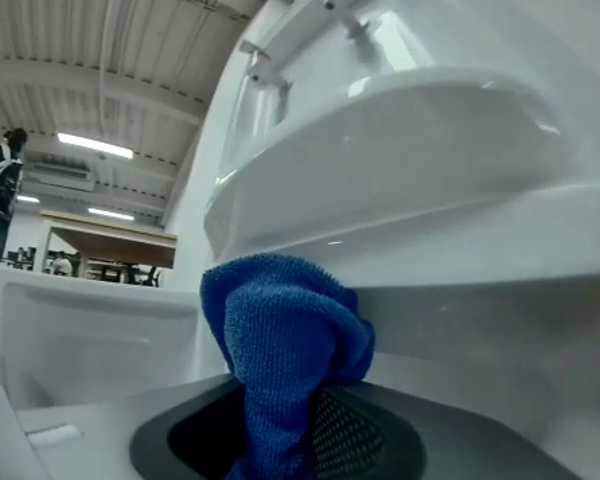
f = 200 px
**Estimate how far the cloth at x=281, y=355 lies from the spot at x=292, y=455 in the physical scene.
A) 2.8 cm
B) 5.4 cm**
B) 5.4 cm

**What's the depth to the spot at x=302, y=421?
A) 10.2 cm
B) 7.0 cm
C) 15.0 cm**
B) 7.0 cm

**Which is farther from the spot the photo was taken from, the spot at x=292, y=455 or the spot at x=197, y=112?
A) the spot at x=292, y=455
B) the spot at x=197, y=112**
B) the spot at x=197, y=112

